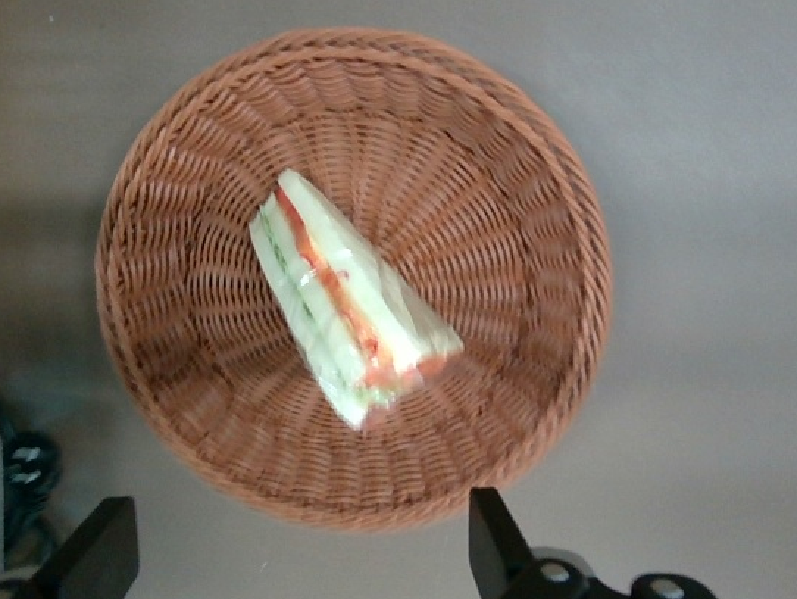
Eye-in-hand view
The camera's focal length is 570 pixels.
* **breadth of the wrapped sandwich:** 5.8cm
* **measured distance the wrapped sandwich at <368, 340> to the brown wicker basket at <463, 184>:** 13.6cm
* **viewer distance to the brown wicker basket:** 34.7cm
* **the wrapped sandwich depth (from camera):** 25.9cm
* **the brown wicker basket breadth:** 28.8cm
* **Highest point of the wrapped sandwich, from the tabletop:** 13.1cm
